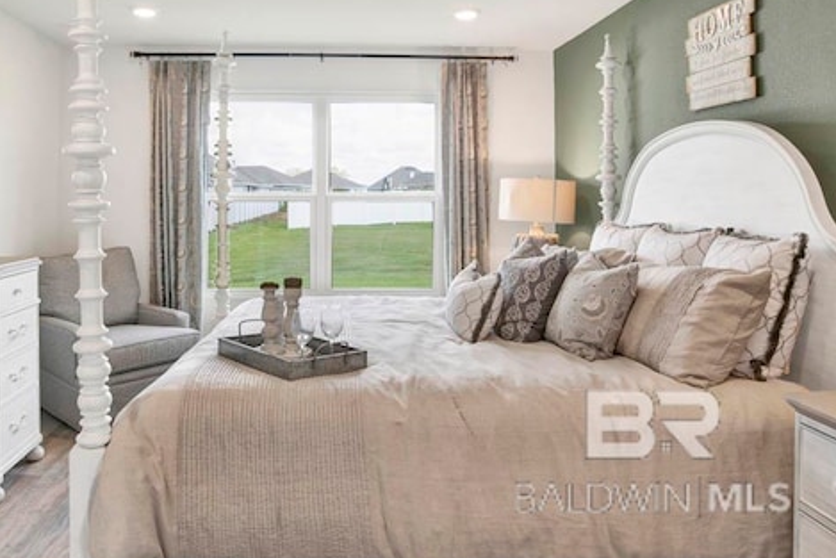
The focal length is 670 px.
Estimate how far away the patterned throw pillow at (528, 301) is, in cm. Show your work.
Opposite edges: (531, 256), (531, 342)
True size ≈ 33.6 cm
Apparent size = 342 − 256 = 86 px
Depth = focal length × true size ÷ apparent size = 670 × 33.6 ÷ 86 = 261.8 cm
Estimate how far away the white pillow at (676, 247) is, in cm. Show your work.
Opposite edges: (638, 243), (708, 249)
True size ≈ 27.8 cm
Apparent size = √((708 − 638)² + (249 − 243)²) = 70 px
Depth = focal length × true size ÷ apparent size = 670 × 27.8 ÷ 70 = 266.1 cm
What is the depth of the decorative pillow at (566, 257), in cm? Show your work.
Opposite edges: (544, 246), (573, 268)
True size ≈ 14.5 cm
Apparent size = √((573 − 544)² + (268 − 246)²) = 36 px
Depth = focal length × true size ÷ apparent size = 670 × 14.5 ÷ 36 = 269.9 cm
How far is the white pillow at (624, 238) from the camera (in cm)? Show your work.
Opposite edges: (589, 249), (651, 225)
True size ≈ 31.1 cm
Apparent size = √((651 − 589)² + (249 − 225)²) = 66 px
Depth = focal length × true size ÷ apparent size = 670 × 31.1 ÷ 66 = 315.7 cm
